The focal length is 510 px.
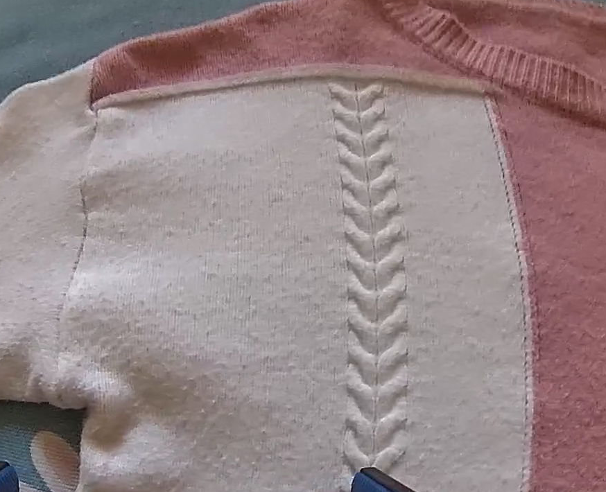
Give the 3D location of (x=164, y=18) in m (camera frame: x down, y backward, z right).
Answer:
(-0.119, -0.240, -0.063)

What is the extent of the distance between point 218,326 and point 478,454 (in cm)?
9.6

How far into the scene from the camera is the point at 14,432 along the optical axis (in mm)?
162

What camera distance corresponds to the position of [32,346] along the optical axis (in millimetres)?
165

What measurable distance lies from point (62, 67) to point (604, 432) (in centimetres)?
28.3

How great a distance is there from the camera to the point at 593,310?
0.162 metres

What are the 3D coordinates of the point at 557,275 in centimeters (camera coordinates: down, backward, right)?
(0.6, -16.7, 9.1)

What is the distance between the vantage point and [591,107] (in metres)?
0.195

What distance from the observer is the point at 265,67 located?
21.4cm

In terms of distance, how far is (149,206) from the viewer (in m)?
0.187

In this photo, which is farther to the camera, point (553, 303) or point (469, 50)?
point (469, 50)

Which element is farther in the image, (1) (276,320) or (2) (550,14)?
(2) (550,14)

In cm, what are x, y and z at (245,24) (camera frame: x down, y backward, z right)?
(-10.4, -22.5, -2.1)

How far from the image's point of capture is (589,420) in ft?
0.492

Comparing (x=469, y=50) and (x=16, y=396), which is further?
(x=469, y=50)

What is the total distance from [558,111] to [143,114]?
0.571ft

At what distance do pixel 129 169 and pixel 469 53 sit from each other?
0.157 m

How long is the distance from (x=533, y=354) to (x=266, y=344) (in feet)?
0.298

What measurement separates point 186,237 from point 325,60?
98mm

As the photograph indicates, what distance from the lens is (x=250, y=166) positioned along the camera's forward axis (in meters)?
0.192

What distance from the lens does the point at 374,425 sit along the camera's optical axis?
15.5 centimetres
